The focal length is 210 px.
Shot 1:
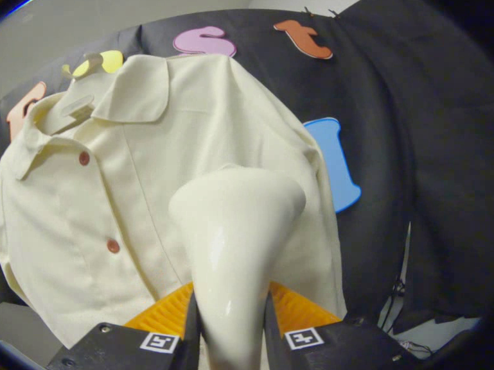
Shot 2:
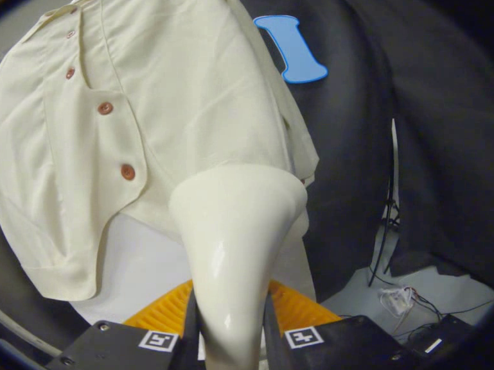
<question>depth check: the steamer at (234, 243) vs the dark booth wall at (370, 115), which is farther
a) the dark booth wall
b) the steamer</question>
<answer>a</answer>
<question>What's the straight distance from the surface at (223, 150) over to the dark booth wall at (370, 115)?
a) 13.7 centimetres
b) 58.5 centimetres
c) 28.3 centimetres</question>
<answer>b</answer>
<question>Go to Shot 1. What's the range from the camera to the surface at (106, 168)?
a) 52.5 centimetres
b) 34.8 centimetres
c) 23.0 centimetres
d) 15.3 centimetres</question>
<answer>d</answer>
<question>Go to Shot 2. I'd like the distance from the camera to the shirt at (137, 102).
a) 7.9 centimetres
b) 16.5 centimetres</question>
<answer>b</answer>
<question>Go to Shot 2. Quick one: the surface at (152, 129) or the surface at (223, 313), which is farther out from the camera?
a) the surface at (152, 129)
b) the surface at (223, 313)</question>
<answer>a</answer>
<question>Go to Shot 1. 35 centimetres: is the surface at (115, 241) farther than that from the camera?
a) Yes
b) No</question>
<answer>b</answer>
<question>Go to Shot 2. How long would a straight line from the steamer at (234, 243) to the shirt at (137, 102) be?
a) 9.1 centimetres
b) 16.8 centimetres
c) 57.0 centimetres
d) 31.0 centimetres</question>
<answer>b</answer>
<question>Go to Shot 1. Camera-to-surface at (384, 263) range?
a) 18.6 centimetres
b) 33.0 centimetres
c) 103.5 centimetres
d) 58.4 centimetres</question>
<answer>d</answer>
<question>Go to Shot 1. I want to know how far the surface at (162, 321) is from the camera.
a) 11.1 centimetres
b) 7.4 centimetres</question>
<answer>b</answer>
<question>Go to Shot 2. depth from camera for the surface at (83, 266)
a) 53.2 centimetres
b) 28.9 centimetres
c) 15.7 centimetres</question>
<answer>c</answer>
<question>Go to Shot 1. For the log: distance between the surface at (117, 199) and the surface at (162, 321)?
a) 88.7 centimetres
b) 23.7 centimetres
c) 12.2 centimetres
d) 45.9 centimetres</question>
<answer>c</answer>
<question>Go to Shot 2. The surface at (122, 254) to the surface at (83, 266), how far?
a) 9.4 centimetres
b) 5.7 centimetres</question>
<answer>b</answer>
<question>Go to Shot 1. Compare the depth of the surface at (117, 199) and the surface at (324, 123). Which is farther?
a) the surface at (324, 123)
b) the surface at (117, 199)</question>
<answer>a</answer>
